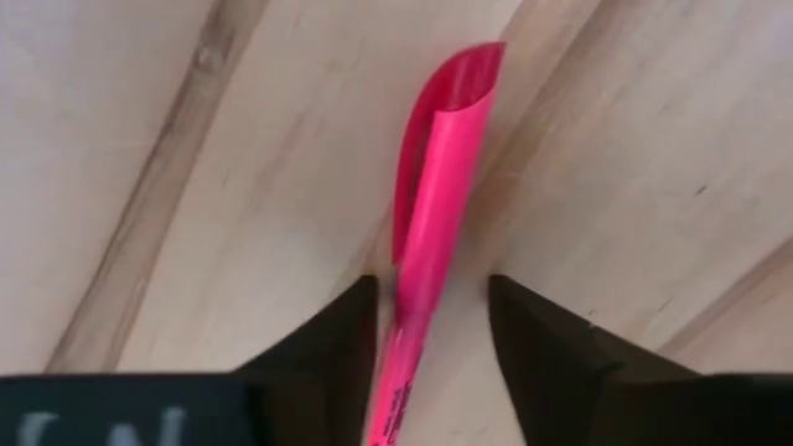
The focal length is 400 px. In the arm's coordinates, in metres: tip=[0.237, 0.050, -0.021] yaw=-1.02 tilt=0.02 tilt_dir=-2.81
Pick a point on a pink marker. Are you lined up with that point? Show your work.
Pink marker: pixel (433, 236)
Where the gripper would land: (437, 296)
Offset right in the image ≈ -0.002 m
Offset up in the image ≈ 0.021 m
Image right, in the arm's axes = (cos(yaw), sin(yaw)) = (cos(-1.02), sin(-1.02)) = (0.523, -0.852)
Image up, in the arm's axes = (-sin(yaw), cos(yaw)) = (0.852, 0.523)
Move = offset right × image right + offset up × image up = -0.002 × (0.523, -0.852) + 0.021 × (0.852, 0.523) = (0.017, 0.013) m
New position = tip + move = (0.237, 0.050) + (0.017, 0.013) = (0.254, 0.063) m
Length of the move = √(0.017² + 0.013²) = 0.021 m
Lined up (within 0.02 m)? 0.021 ≥ 0.02, so no
